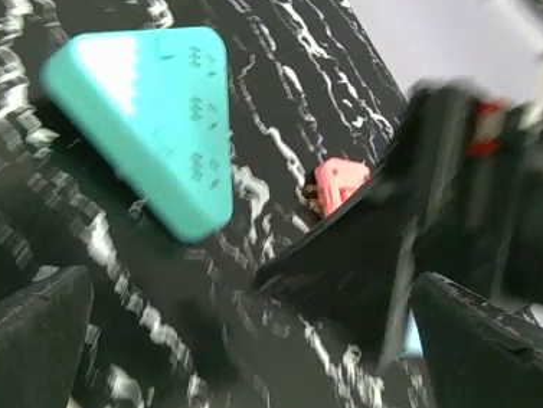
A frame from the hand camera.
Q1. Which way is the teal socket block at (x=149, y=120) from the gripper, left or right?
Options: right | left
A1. left

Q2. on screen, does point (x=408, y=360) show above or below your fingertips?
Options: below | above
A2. below

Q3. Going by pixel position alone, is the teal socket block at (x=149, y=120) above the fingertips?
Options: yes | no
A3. yes

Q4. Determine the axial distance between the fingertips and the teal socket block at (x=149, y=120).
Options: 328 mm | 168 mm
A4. 168 mm

